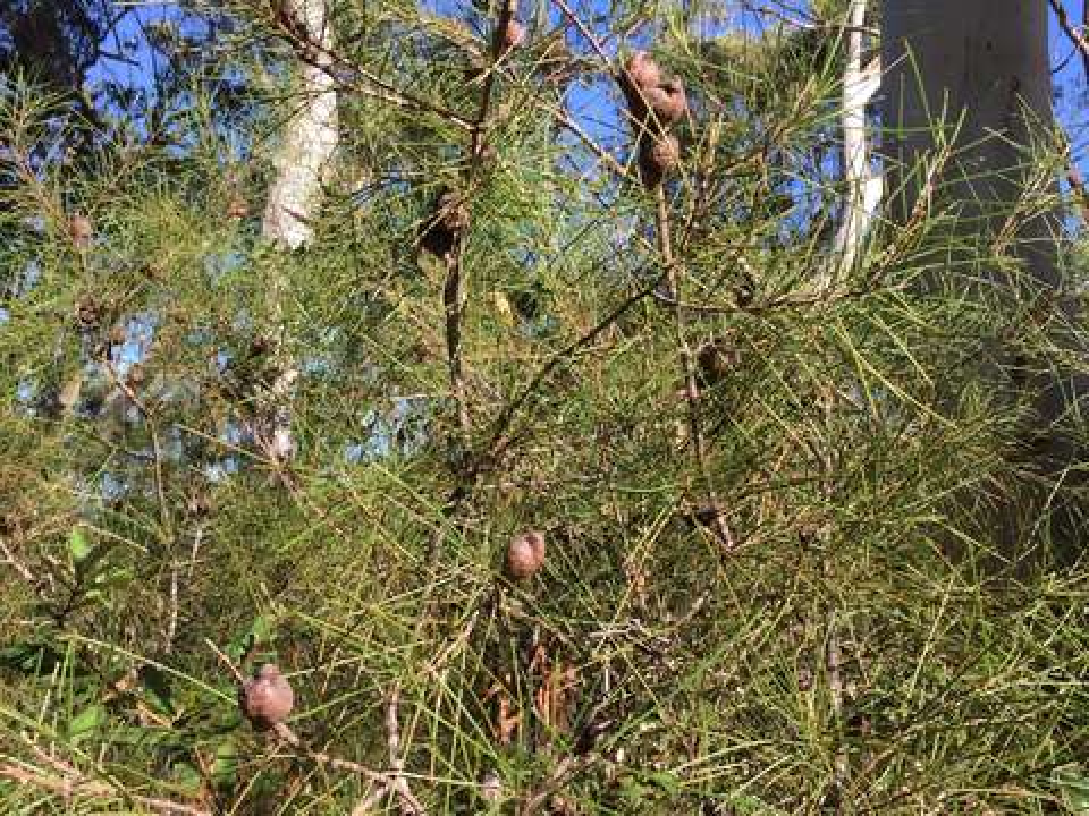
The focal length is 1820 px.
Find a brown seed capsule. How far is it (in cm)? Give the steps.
Location: (445, 225)
Edges: (434, 255), (457, 193)
Size in the image = √((457 - 434)² + (255 - 193)²) = 66 px
Physical size ≈ 3.0 cm
Depth = focal length × physical size / size in the image = 1820 × 3.0 / 66 = 82.7 cm
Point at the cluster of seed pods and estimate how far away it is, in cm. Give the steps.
Location: (654, 116)
Edges: (645, 53), (661, 182)
Size in the image = √((661 - 645)² + (182 - 53)²) = 130 px
Physical size ≈ 5.3 cm
Depth = focal length × physical size / size in the image = 1820 × 5.3 / 130 = 74.2 cm
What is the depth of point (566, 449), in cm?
87.2
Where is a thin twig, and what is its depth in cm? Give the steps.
Location: (688, 368)
Edges: (656, 191), (729, 549)
Size in the image = √((729 - 656)² + (549 - 191)²) = 365 px
Physical size ≈ 15.3 cm
Depth = focal length × physical size / size in the image = 1820 × 15.3 / 365 = 76.3 cm
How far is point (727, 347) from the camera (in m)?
0.81
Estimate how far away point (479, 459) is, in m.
0.84
